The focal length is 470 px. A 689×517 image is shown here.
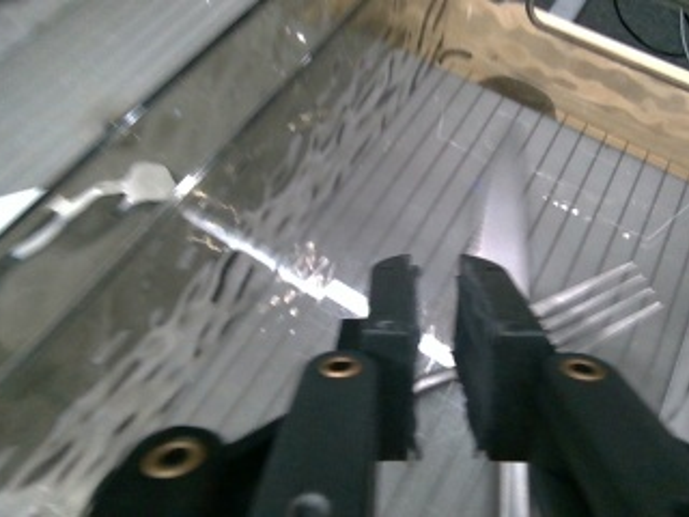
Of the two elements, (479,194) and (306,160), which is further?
(479,194)

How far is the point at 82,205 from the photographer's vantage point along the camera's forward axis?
12.3 cm

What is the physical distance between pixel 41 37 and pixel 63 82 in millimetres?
34

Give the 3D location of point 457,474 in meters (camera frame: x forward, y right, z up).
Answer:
(0.152, 0.038, -0.072)

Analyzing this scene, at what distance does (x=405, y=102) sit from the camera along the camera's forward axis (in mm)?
219

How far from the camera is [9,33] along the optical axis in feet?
0.779

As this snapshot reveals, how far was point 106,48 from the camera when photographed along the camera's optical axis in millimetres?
238

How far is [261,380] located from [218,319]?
2.6 centimetres

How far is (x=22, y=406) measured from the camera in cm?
13.6

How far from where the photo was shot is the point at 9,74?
0.234 m

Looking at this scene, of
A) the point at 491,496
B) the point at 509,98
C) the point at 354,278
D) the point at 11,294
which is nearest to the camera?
the point at 11,294

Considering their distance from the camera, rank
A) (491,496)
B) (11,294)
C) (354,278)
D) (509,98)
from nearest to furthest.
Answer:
(11,294), (491,496), (354,278), (509,98)

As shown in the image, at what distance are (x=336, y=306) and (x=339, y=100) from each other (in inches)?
2.93

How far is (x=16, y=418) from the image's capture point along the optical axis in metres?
0.137

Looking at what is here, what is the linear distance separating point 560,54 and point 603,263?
97mm

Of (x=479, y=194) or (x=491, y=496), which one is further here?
(x=479, y=194)

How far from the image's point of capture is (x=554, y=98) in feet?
0.706

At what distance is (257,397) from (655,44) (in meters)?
0.208

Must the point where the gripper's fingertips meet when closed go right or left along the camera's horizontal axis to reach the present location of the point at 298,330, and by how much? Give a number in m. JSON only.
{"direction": "left", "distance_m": 0.036}

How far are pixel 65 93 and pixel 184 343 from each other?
146mm

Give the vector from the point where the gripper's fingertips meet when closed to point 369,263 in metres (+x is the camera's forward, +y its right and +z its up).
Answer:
(0.074, -0.009, 0.004)

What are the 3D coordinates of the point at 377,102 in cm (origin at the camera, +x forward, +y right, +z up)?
(19.2, 1.4, 6.4)

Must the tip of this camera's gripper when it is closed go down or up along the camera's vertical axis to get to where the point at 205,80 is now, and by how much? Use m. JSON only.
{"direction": "up", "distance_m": 0.057}

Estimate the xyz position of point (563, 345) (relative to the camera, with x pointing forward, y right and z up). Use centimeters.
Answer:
(16.7, 8.1, -3.2)

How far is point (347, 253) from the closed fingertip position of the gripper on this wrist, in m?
0.079

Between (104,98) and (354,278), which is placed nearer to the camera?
(354,278)

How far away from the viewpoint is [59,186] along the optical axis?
0.376ft
